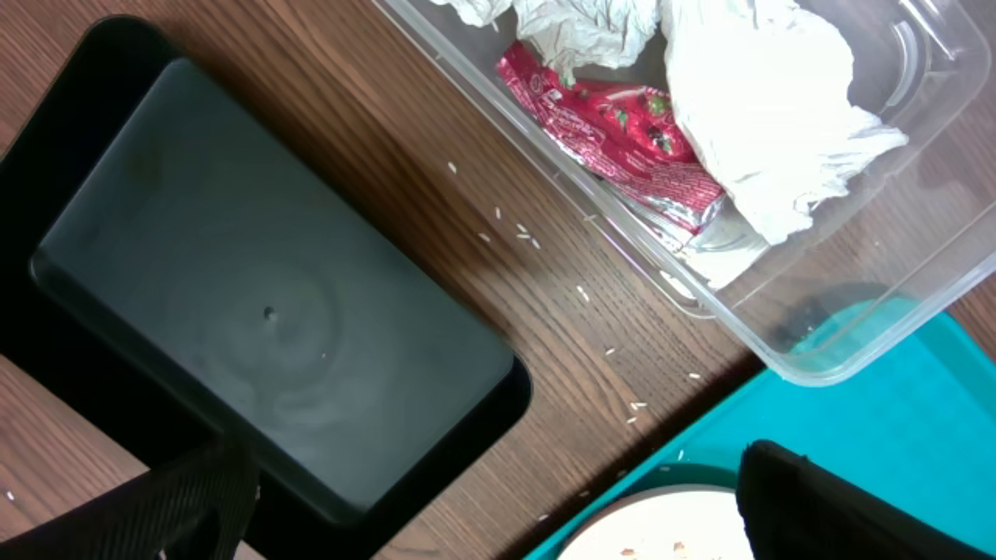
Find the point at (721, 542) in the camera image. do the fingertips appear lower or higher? higher
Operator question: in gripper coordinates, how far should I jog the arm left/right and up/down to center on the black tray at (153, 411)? left 8.1 inches, down 5.1 inches
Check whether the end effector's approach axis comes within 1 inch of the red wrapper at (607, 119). no
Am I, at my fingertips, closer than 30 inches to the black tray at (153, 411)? yes
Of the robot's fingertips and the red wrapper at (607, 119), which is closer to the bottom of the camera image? the robot's fingertips
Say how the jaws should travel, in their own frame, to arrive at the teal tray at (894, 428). right 9.1 inches, down 5.2 inches, forward 6.0 inches
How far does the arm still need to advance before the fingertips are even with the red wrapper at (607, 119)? 6.8 inches
